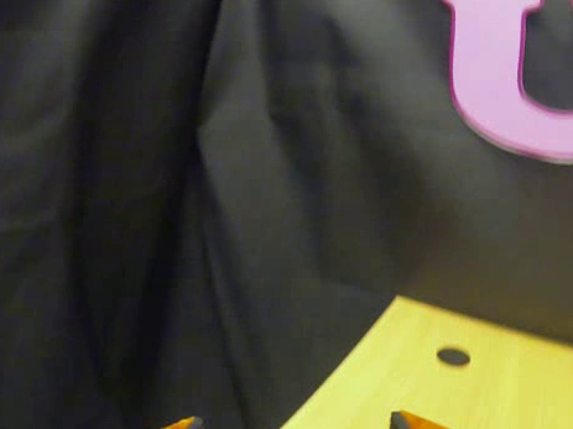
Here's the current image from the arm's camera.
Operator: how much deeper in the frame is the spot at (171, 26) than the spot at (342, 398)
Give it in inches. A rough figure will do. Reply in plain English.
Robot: Seen from the camera, the spot at (171, 26) lies further off than the spot at (342, 398) by about 5 inches.
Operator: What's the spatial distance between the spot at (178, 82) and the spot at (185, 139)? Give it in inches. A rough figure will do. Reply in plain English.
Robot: As the crow flies, the spot at (178, 82) to the spot at (185, 139) is 4 inches.
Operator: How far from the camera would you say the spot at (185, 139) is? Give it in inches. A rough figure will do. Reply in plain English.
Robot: The range from the camera to the spot at (185, 139) is 26 inches.
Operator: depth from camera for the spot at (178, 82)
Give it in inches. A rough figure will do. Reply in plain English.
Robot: From the viewpoint of this photo, the spot at (178, 82) is 24 inches away.
